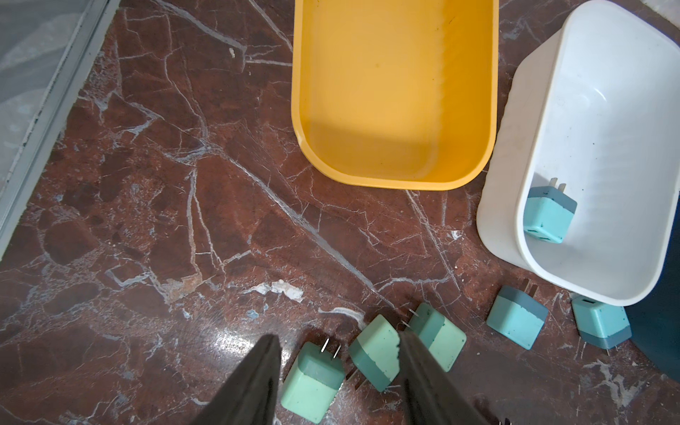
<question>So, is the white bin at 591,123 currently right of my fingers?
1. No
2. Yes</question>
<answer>2. Yes</answer>
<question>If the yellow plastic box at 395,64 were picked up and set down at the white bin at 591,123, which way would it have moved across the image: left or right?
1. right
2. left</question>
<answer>1. right</answer>
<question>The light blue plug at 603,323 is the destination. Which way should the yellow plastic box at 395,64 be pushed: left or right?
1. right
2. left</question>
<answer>1. right</answer>
